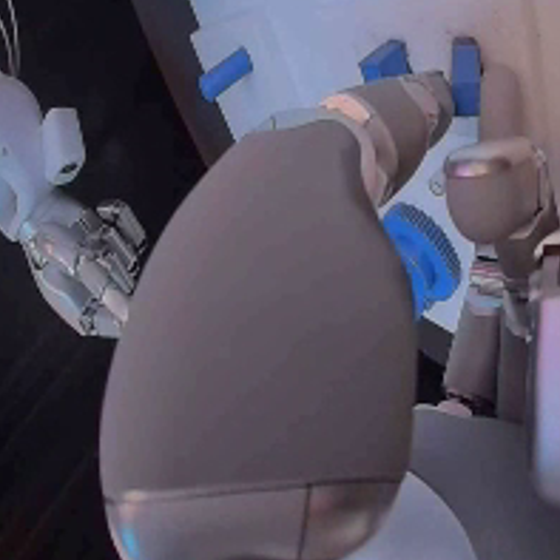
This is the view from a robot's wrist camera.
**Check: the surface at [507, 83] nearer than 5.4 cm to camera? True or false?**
False.

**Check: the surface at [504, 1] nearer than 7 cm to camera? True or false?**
False.

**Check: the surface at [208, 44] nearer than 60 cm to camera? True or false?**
True.

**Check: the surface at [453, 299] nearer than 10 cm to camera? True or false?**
False.

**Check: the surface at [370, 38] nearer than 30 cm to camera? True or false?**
True.

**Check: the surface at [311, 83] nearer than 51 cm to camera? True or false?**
True.

